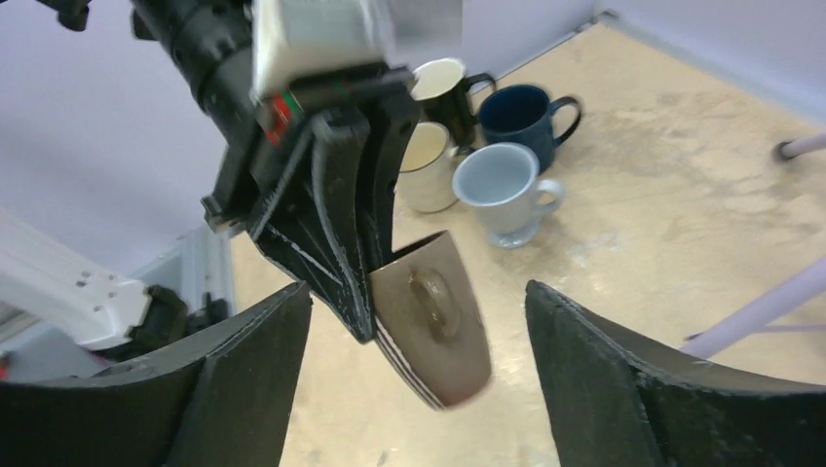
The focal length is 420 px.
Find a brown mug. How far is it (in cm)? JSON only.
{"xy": [431, 340], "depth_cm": 21.2}
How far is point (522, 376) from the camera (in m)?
0.404
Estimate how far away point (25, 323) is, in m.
0.700
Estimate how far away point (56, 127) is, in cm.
55.9
